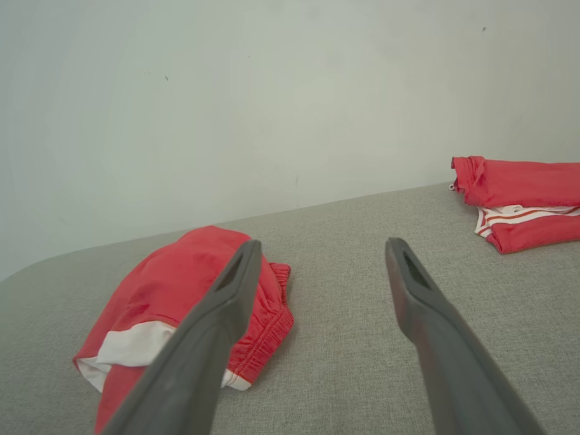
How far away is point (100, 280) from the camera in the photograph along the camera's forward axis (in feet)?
1.437

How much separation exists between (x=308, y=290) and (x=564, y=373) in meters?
0.203

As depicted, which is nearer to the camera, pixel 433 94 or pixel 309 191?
pixel 433 94

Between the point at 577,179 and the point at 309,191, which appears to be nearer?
the point at 577,179

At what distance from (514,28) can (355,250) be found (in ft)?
1.580

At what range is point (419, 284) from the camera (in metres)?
0.083

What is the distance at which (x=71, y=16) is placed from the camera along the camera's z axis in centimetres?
60.2

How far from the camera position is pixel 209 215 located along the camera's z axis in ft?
2.360

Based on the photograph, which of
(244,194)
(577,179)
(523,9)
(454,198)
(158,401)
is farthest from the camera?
(244,194)

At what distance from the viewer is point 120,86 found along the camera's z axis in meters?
0.637

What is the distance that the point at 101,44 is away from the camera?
0.612m

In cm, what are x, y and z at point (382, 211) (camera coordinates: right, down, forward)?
(12.4, -0.9, 40.1)

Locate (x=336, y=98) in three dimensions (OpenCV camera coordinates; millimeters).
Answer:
(87, -218, 571)

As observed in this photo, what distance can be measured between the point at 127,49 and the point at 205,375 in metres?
0.692

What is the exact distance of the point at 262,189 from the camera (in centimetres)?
67.0

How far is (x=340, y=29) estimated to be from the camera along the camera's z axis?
52.7 cm

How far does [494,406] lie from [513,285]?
0.226 meters

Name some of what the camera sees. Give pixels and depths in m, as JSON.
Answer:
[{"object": "crumpled garment", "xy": [168, 273], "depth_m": 0.240}, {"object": "folded garment", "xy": [563, 191], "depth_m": 0.282}]
